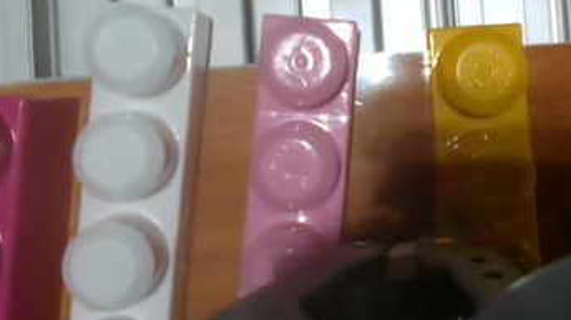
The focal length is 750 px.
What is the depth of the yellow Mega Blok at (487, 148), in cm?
23.9
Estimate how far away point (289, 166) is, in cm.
22.3
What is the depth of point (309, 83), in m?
0.225
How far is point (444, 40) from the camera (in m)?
0.237
